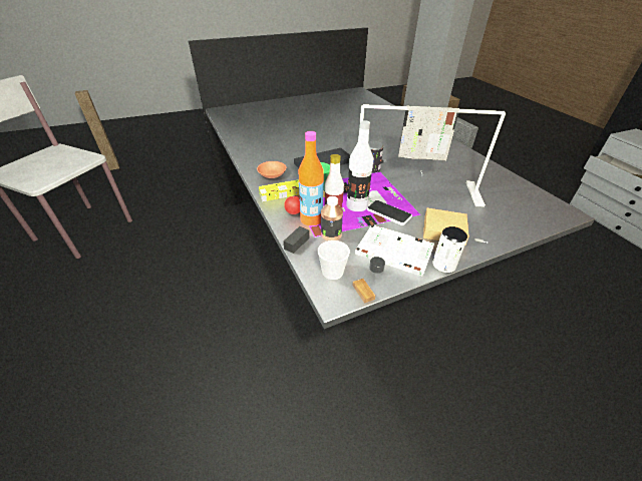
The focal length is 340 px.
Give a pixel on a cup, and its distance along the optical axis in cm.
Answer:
[333,254], 95.7 cm

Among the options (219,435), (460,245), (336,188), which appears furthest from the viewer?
(219,435)

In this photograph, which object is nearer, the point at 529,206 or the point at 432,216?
the point at 432,216

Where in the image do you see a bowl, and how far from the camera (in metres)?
(271, 169), 1.387 metres

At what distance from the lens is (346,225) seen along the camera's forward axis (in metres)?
1.117

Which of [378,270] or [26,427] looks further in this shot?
[26,427]

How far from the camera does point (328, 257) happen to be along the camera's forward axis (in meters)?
0.959

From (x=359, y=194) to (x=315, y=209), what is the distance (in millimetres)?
168

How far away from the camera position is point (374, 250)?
1.006 metres

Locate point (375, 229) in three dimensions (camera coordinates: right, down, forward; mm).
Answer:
(175, -34, 1078)

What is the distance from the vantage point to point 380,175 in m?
1.367

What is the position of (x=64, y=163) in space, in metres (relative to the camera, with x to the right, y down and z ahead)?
(-1.423, -0.426, 1.875)

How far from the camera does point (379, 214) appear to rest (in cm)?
115.8

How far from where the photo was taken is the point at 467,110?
107.2cm

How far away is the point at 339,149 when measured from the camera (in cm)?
148.7

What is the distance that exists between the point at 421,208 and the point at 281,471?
3.411 feet

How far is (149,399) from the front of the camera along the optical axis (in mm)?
1355

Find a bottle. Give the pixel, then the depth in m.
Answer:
(331, 219), 1.004 m

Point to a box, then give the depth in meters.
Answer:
(296, 239), 1.008 meters

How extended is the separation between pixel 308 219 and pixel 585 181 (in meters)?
2.129

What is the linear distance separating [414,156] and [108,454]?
1516 mm
